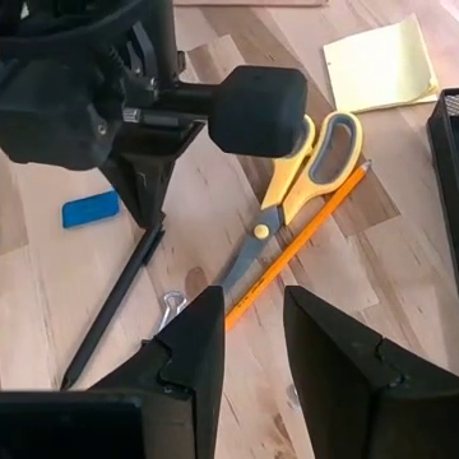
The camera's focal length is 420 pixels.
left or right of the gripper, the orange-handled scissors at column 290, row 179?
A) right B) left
A)

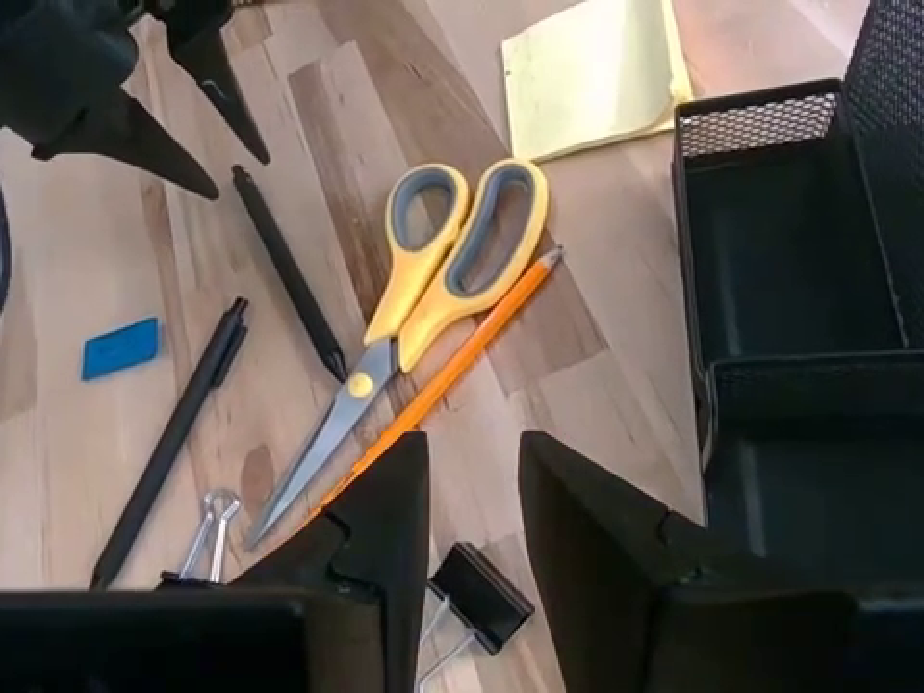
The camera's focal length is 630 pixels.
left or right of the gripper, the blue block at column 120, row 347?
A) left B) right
A)

